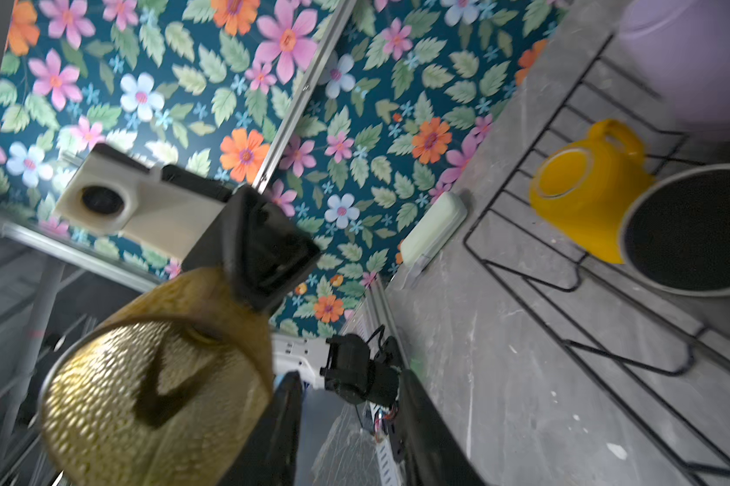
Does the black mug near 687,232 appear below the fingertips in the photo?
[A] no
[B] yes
A
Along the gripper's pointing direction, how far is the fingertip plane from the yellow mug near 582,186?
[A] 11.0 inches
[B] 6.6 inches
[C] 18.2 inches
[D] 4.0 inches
B
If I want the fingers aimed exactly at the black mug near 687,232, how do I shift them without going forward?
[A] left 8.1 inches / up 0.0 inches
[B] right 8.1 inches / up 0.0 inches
B
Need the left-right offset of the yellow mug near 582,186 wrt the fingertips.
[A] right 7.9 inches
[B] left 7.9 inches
A
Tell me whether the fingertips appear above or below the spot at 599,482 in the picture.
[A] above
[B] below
A
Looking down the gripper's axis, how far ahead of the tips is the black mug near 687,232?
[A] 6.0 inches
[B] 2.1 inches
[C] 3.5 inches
C
